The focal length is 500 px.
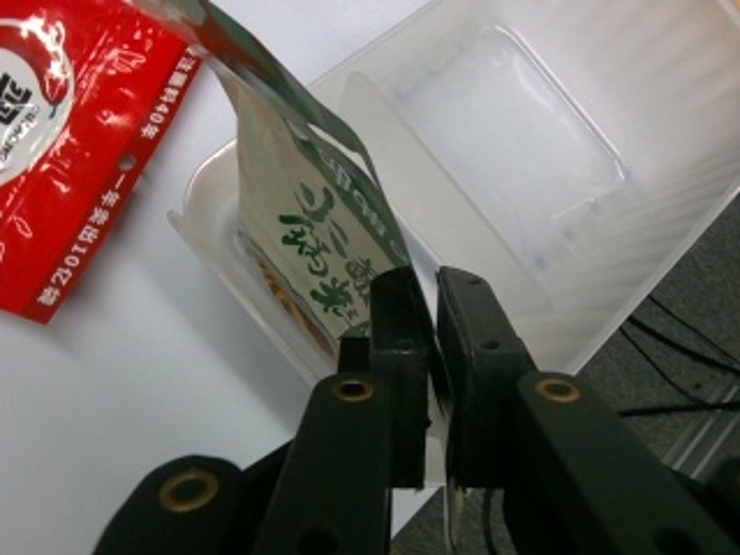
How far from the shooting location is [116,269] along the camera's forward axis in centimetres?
22.6

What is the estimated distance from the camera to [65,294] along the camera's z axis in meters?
0.21

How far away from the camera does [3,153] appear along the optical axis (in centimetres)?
22.1

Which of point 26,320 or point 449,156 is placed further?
point 449,156

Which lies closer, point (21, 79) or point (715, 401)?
point (21, 79)

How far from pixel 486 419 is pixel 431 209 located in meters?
0.20

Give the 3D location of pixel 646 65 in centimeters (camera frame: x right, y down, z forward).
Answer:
(14.1, -10.8, 25.1)

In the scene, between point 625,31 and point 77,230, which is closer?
point 77,230

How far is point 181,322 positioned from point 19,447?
0.08 metres

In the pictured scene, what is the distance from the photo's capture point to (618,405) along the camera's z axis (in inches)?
38.56

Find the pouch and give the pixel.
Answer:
(297, 220)

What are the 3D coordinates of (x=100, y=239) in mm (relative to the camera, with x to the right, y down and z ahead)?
(-115, -16, 216)

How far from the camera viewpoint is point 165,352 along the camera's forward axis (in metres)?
0.23

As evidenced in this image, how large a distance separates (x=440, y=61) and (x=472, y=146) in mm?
52

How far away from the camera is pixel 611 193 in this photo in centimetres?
28.6

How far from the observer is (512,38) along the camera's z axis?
11.41 inches

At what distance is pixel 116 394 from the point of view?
0.716 feet

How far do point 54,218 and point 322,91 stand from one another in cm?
13.9
